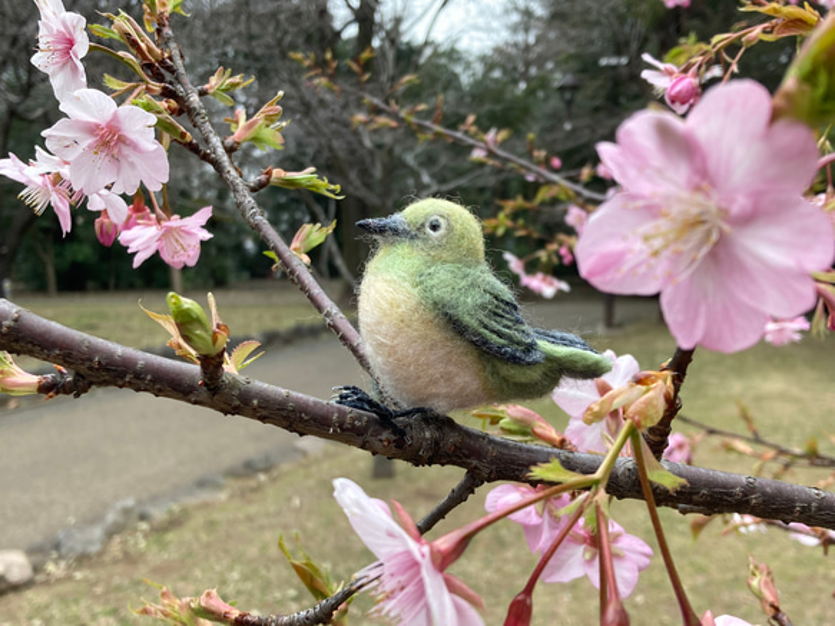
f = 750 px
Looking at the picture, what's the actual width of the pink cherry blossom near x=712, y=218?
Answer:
3.4 cm.
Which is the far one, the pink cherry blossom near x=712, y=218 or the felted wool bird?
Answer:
The felted wool bird.
